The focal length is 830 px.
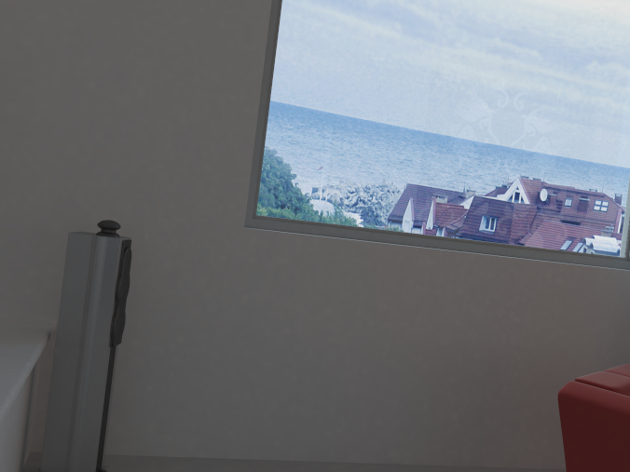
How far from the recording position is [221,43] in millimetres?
4217

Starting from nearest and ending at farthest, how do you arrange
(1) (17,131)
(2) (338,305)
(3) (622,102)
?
(1) (17,131), (2) (338,305), (3) (622,102)

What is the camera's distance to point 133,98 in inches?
163

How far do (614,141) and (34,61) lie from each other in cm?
325

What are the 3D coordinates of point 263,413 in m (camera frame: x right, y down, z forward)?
(-0.27, 0.93, 4.39)

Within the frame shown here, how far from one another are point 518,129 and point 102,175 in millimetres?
2319

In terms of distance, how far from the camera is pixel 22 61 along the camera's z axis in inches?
159

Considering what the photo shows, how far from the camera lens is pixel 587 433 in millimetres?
3416

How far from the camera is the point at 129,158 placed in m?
4.16

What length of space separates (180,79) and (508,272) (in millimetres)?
2073

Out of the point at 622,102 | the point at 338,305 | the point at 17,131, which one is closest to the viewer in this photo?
the point at 17,131

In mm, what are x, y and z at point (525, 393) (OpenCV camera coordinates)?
(1206, 905, 4694)

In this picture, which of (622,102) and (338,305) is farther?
(622,102)

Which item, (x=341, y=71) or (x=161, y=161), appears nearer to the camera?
(x=161, y=161)

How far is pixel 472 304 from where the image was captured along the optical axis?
181 inches

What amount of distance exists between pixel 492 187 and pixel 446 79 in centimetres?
67

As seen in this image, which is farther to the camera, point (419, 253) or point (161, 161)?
point (419, 253)

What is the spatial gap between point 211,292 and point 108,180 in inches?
29.8

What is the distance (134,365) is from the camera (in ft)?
13.9

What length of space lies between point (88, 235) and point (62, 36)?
104 centimetres

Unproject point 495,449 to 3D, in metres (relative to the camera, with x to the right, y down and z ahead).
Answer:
(1.03, 1.22, 4.67)

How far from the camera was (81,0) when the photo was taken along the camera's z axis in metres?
4.07

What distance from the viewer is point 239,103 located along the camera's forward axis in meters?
4.26
